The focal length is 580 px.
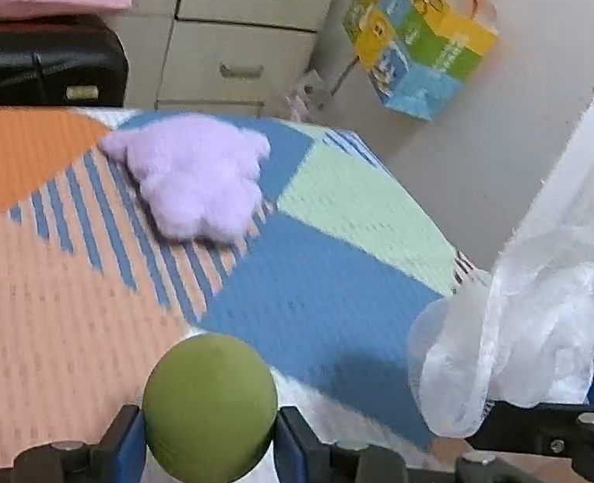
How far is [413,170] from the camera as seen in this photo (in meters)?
1.046

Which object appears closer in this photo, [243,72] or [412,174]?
[412,174]

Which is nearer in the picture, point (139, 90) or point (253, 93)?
point (139, 90)

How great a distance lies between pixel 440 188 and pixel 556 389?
83.9 cm

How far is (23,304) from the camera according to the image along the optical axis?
0.238 metres

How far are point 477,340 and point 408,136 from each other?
920 mm

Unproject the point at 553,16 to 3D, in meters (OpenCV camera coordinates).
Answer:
(0.388, -0.332, 0.757)

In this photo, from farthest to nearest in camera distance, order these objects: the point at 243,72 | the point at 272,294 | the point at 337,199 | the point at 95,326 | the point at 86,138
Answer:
the point at 243,72 → the point at 337,199 → the point at 86,138 → the point at 272,294 → the point at 95,326

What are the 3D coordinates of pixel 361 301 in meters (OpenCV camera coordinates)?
(0.036, 0.033, 0.322)

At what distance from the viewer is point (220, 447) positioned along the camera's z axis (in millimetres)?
132

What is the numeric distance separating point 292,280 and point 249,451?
18.2cm

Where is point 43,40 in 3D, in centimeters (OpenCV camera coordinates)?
(-36.1, -30.3, 76.3)

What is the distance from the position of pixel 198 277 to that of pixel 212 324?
0.032 meters

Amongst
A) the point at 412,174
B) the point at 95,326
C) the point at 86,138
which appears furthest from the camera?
the point at 412,174

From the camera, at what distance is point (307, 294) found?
0.309 m

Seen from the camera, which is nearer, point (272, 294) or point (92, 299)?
point (92, 299)

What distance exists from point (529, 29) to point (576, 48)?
0.294 ft

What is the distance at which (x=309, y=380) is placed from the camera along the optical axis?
26.3 centimetres

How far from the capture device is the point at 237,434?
134mm

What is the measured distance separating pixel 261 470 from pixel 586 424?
0.408 ft

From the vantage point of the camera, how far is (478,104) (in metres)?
0.897

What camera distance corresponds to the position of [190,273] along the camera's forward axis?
0.958 feet

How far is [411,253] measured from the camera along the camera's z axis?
37.8cm
